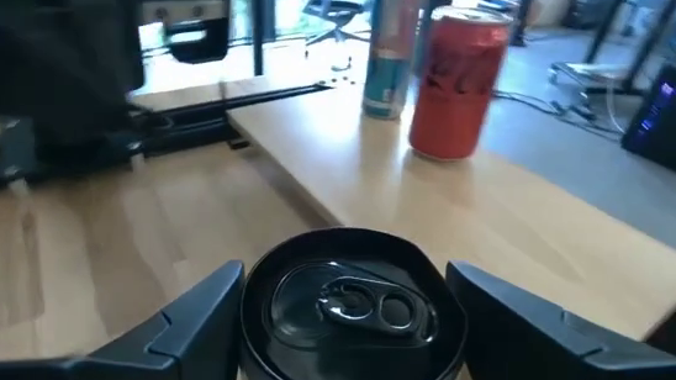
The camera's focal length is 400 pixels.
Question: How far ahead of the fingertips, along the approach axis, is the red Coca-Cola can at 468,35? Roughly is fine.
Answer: 23 centimeters

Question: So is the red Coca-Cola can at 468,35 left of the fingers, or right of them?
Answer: right

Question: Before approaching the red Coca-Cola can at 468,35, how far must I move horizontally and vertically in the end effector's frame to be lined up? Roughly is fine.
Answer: right by 10 centimeters, up by 7 centimeters

